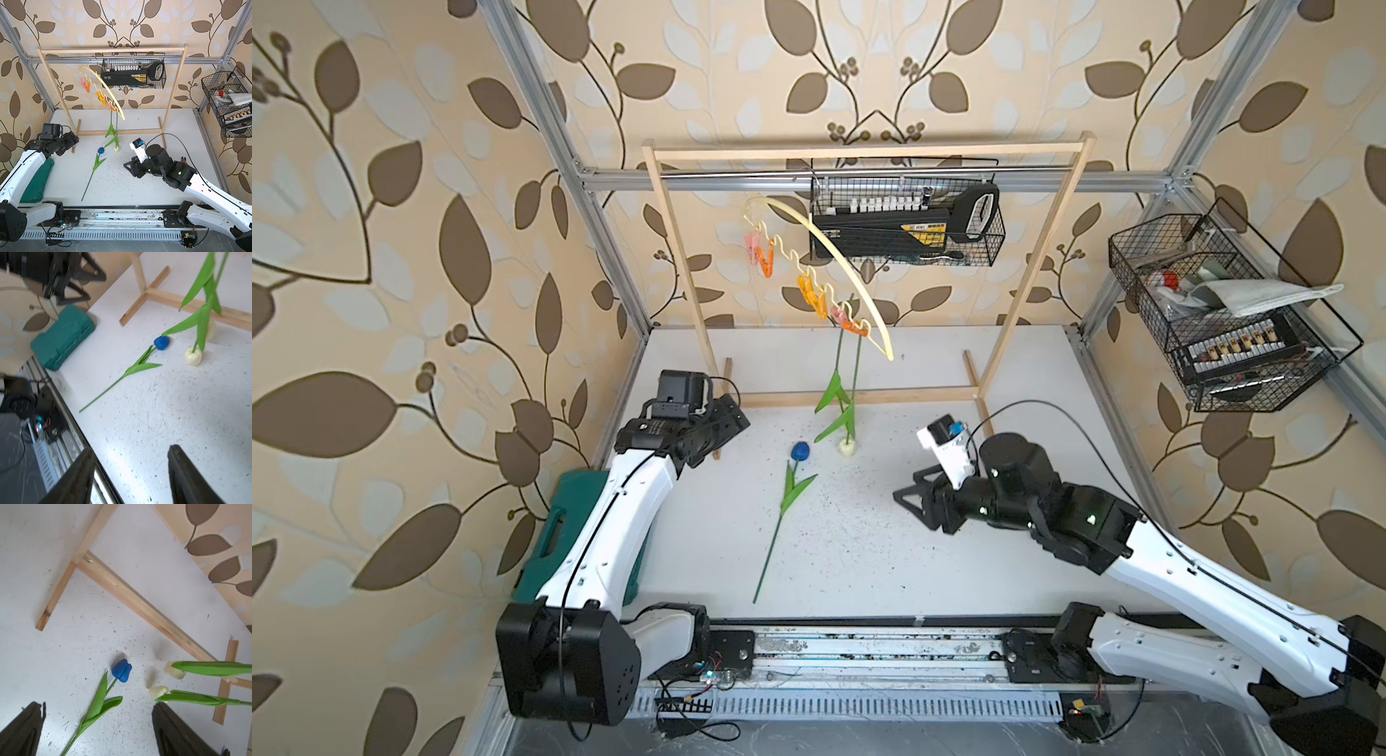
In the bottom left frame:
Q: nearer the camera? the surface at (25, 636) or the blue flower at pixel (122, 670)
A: the surface at (25, 636)
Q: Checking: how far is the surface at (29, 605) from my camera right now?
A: roughly 209 mm
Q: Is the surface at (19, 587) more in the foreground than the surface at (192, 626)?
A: yes
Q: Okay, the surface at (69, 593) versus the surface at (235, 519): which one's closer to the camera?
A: the surface at (69, 593)
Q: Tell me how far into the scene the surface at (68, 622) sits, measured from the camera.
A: roughly 249 mm
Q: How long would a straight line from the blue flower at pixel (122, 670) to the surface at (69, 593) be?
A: roughly 175 mm
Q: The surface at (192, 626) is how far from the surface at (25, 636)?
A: roughly 451 mm
